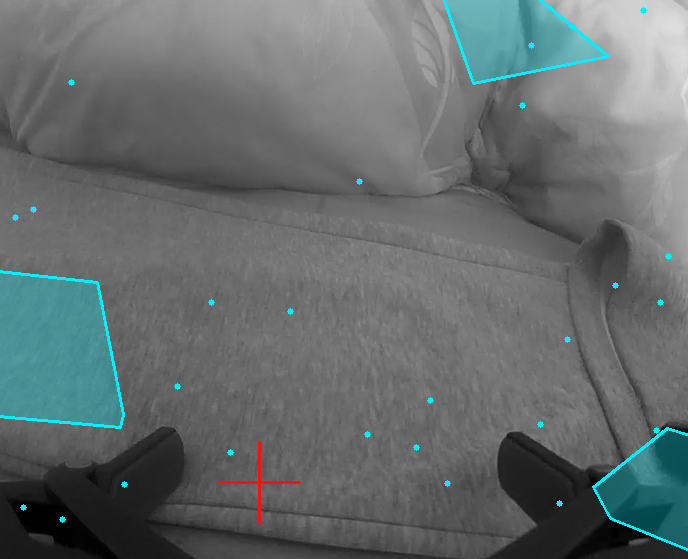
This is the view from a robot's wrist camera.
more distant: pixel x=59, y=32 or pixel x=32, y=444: pixel x=59, y=32
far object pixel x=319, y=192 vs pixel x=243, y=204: pixel x=319, y=192
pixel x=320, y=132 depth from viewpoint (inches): 11.3
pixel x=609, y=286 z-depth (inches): 10.2
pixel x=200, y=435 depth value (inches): 5.5
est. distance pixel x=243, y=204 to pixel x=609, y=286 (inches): 8.4
